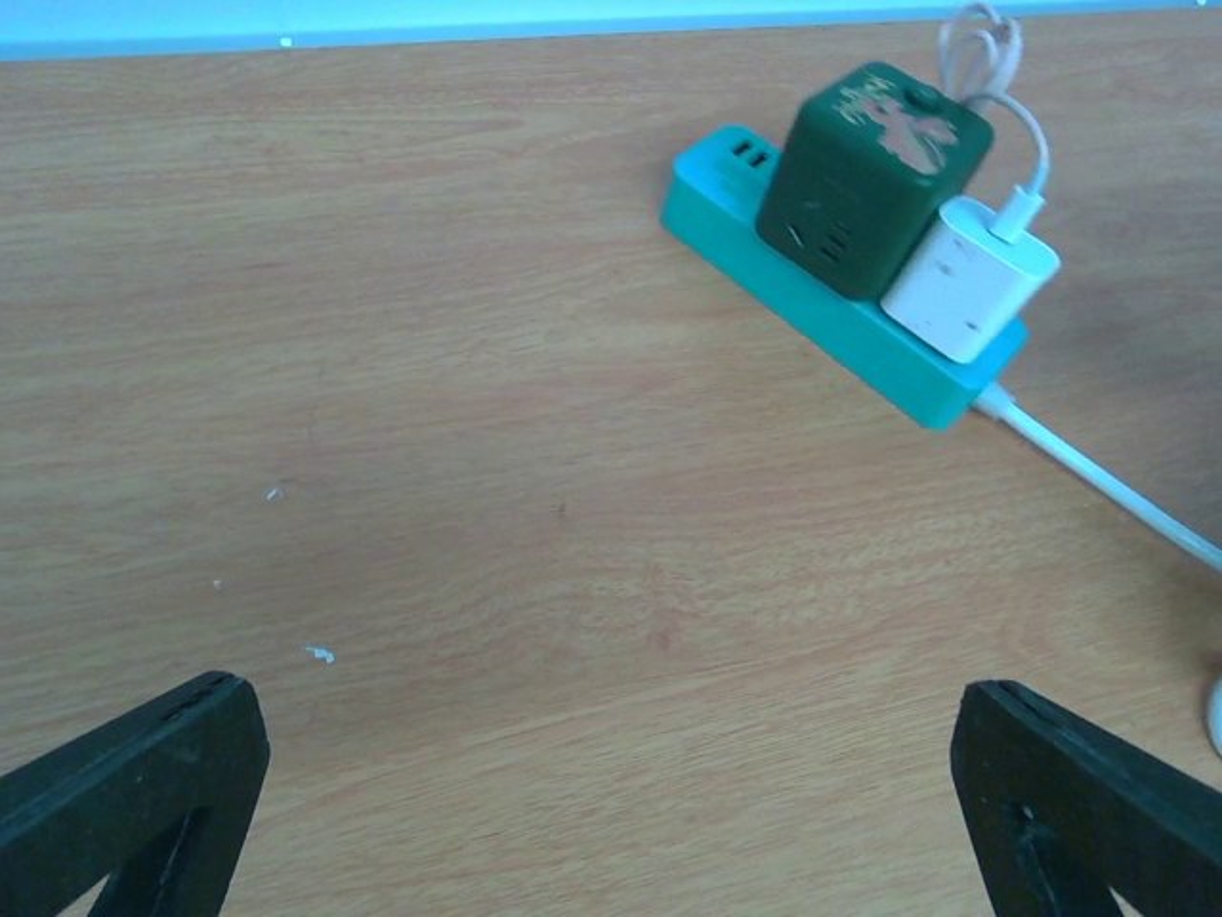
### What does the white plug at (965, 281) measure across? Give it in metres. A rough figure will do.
0.04 metres

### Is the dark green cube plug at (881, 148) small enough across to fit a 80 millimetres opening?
yes

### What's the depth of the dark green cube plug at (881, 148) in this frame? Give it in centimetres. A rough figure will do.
25 centimetres

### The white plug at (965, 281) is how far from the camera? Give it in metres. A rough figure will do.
0.27 metres

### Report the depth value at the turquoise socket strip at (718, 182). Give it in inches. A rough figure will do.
13 inches

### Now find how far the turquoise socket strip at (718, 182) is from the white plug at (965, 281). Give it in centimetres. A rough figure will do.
11 centimetres

